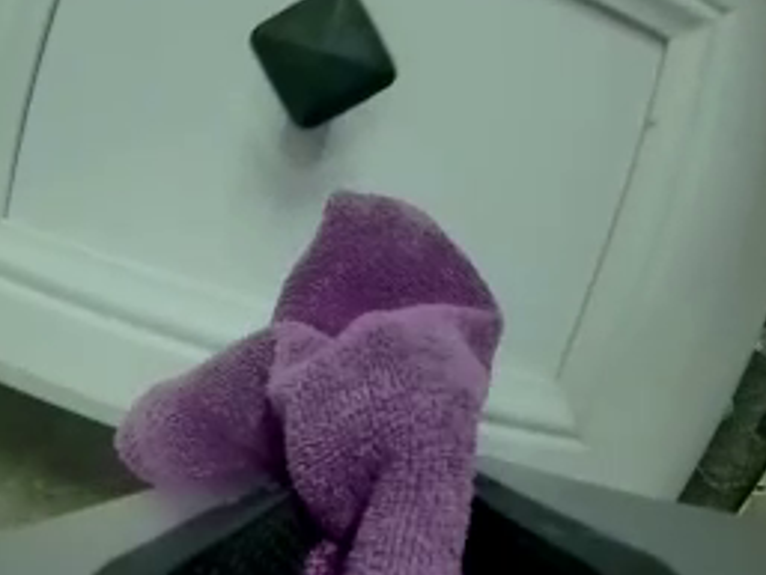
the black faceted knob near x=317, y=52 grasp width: 3.0 cm
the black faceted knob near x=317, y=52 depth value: 10.8 cm
